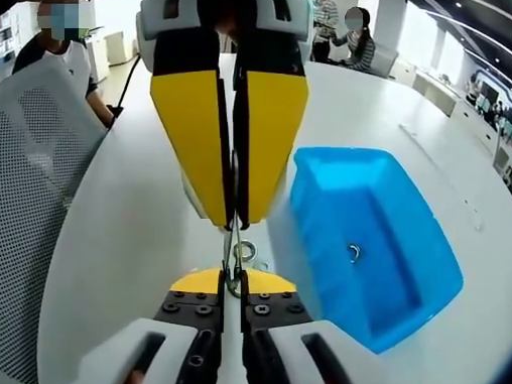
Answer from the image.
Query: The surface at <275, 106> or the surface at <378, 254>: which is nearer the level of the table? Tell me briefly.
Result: It's the surface at <378, 254>.
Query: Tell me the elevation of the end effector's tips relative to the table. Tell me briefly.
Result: The tips are 2.5 cm up.
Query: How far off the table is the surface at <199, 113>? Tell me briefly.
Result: It's 12.8 cm up.
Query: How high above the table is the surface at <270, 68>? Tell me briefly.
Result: It's 13.8 cm up.
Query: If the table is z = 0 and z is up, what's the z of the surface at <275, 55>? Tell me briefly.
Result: Its height is 14.2 cm.
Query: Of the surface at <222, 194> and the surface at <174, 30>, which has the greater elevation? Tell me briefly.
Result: It's the surface at <174, 30>.
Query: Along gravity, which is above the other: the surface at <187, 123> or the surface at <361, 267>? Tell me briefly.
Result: The surface at <187, 123> is higher.
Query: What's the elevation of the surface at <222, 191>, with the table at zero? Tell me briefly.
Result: Its height is 11.1 cm.
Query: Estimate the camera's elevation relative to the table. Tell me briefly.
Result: The camera is at 15.6 cm.
